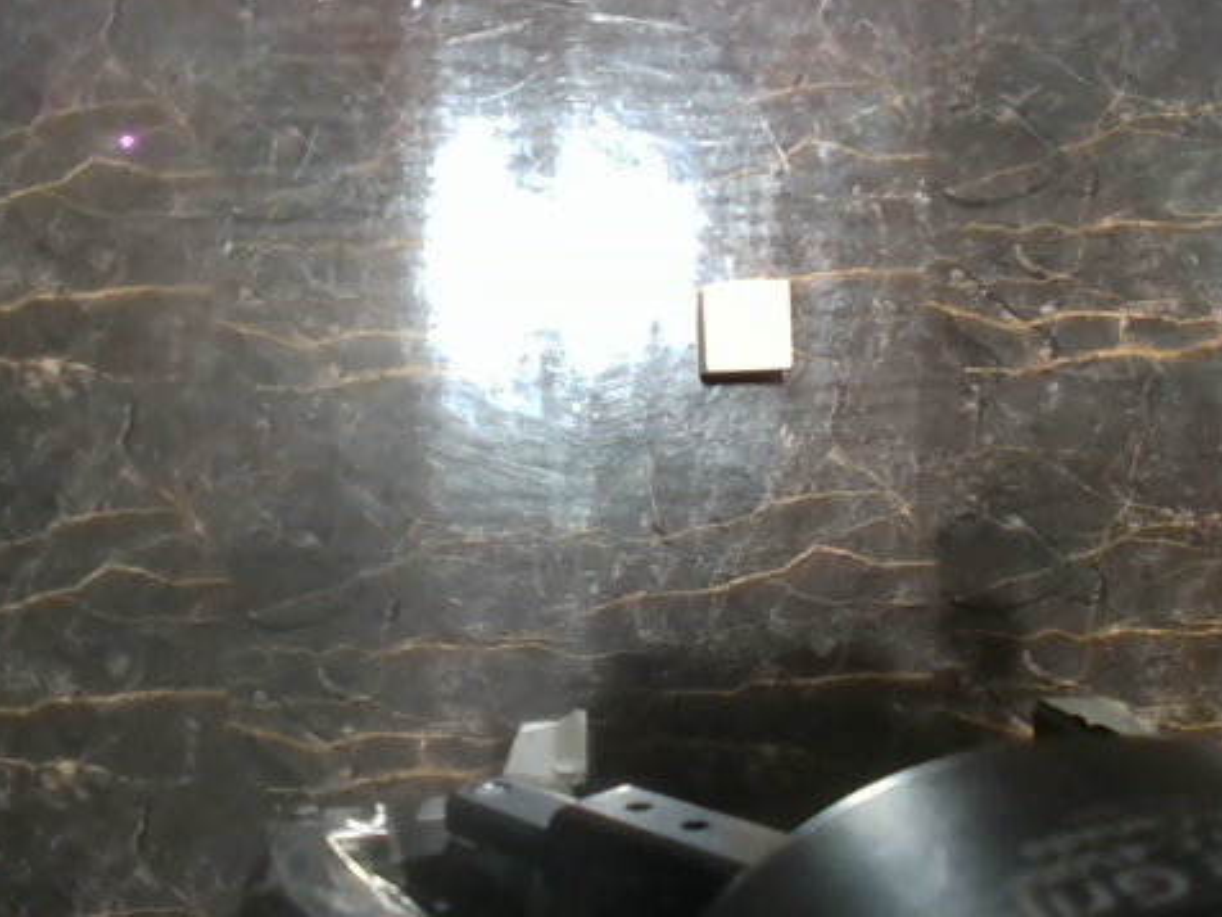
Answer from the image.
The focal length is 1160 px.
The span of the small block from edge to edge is 31 mm.
